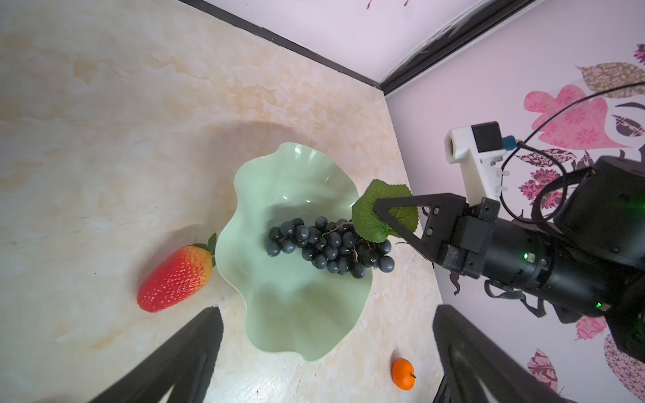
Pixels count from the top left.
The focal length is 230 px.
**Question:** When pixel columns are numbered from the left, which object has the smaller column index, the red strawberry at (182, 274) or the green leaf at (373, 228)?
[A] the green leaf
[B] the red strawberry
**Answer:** B

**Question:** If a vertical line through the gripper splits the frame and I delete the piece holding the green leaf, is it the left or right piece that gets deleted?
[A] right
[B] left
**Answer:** A

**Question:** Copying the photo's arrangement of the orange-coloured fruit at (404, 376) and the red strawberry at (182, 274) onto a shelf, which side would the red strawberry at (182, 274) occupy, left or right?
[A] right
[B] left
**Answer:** B

